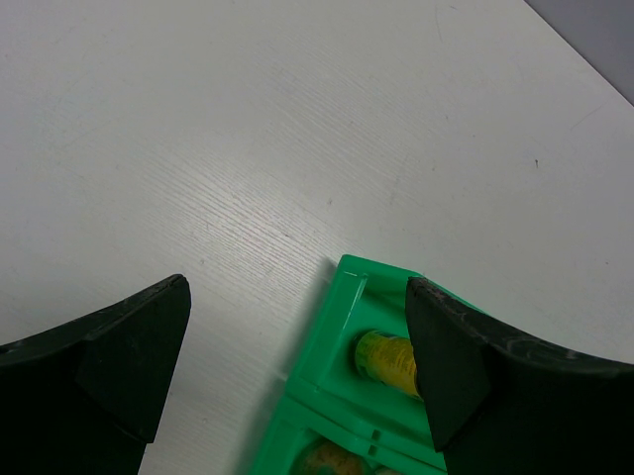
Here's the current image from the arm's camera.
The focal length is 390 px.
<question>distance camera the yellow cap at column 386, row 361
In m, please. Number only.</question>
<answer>0.289</answer>
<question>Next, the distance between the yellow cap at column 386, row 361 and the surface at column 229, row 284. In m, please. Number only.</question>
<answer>0.138</answer>
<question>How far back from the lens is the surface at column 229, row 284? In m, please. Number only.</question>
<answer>0.319</answer>
